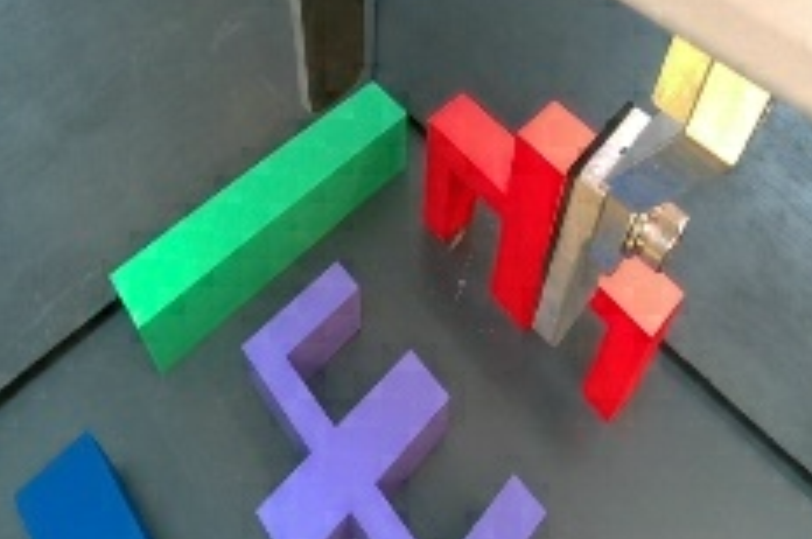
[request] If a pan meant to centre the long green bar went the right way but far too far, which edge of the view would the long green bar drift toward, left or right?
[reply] Right
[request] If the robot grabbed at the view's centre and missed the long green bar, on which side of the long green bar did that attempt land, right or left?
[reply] Right
